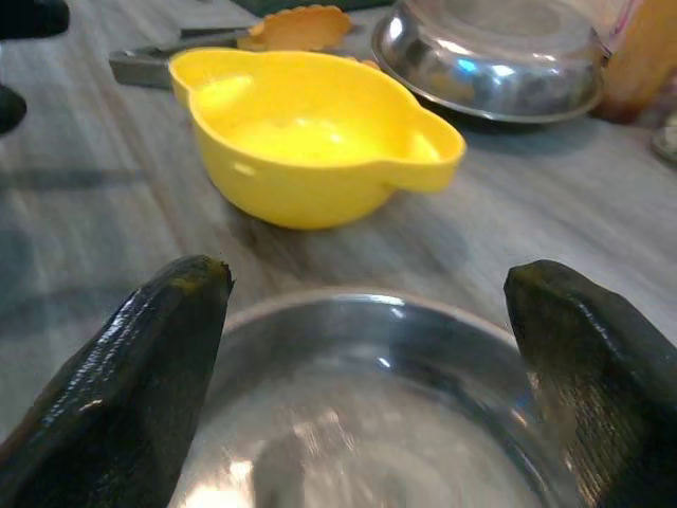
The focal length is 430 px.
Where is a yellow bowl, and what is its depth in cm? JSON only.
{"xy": [311, 137], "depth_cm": 25.0}
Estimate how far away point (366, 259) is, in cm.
20.5
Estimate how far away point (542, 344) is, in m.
0.084
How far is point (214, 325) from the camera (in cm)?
8.7
